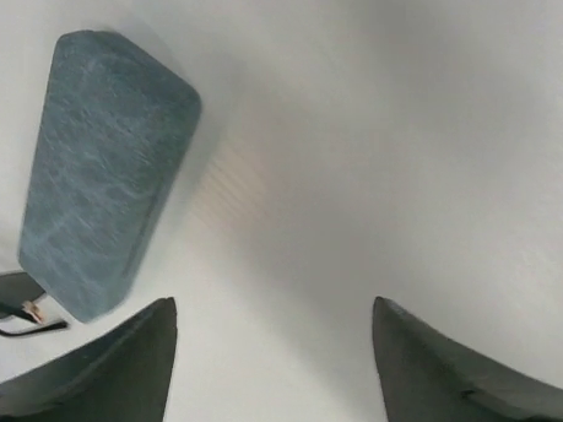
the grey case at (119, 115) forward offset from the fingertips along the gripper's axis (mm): 102
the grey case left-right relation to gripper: left
